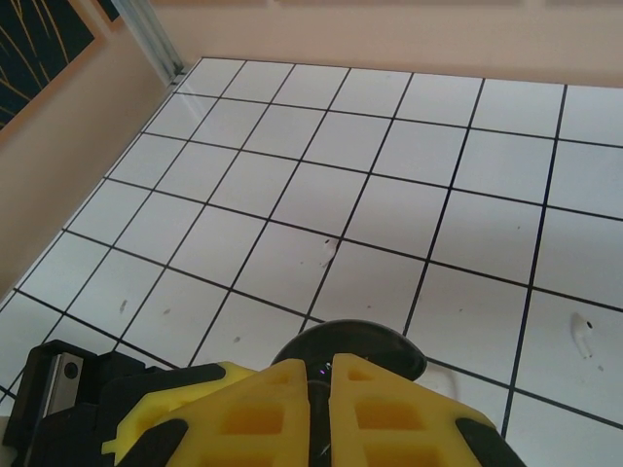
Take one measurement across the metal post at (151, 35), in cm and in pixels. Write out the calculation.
Actual span ≈ 5.2 cm
Endpoints: (138, 44), (162, 29)
Span in the image = √((162 - 138)² + (44 - 29)²) = 28 px
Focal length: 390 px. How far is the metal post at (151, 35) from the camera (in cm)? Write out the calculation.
Depth = focal length · actual span / span in the image = 390 · 5.2 / 28 = 72.4 cm
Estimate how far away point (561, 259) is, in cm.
37.9
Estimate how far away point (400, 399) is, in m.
0.070
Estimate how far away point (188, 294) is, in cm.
45.4
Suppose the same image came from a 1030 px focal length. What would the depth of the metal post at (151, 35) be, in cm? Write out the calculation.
Depth = focal length · actual span / span in the image = 1030 · 5.2 / 28 = 191.3 cm
